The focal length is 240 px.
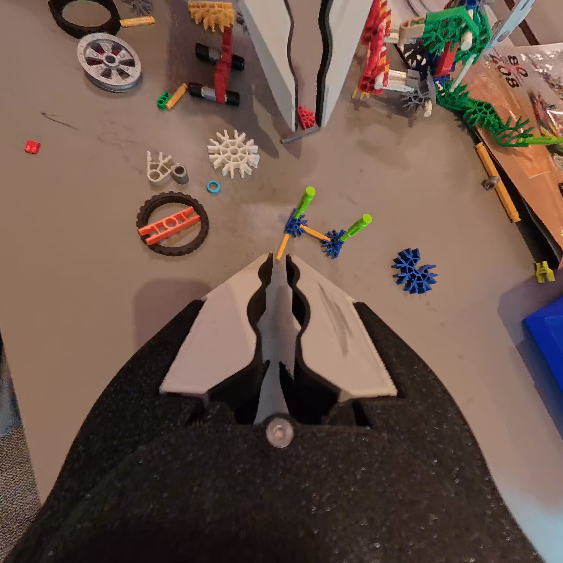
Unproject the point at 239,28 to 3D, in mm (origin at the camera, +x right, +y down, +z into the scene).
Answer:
(-37, -225, 210)

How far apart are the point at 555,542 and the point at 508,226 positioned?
25.1 centimetres

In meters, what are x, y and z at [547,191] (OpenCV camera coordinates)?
(0.250, -0.085, 0.222)

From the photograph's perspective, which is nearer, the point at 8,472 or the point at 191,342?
the point at 191,342

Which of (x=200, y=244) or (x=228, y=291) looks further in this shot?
(x=200, y=244)

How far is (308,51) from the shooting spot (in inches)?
8.72

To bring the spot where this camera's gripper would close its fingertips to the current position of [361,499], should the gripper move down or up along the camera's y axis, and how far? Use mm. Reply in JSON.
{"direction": "down", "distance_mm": 54}

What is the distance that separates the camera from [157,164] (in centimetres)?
16.4

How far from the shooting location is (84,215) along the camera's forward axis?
0.500 ft

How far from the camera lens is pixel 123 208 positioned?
15.9 centimetres

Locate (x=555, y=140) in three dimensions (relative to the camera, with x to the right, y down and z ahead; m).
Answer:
(0.235, -0.121, 0.203)

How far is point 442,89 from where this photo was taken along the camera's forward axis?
0.766 feet

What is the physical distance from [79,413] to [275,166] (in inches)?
8.13

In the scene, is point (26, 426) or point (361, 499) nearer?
point (361, 499)

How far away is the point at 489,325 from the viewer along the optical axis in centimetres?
20.1

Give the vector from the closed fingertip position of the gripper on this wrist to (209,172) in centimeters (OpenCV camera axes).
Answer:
(-5.5, -6.7, 2.4)

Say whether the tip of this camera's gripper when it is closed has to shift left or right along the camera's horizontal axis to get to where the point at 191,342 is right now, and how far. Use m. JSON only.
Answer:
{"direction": "left", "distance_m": 0.030}

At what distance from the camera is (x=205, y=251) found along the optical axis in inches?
6.48

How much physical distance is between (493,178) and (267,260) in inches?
9.84

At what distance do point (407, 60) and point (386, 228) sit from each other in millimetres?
197

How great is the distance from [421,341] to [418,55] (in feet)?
0.867

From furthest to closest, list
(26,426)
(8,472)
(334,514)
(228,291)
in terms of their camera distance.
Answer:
1. (8,472)
2. (26,426)
3. (228,291)
4. (334,514)

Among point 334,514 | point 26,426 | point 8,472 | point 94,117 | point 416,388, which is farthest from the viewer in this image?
point 8,472

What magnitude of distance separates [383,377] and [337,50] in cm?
16.4

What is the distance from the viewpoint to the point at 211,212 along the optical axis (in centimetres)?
17.1

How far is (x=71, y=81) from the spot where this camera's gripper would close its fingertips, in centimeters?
19.7

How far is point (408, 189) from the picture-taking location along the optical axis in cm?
21.3
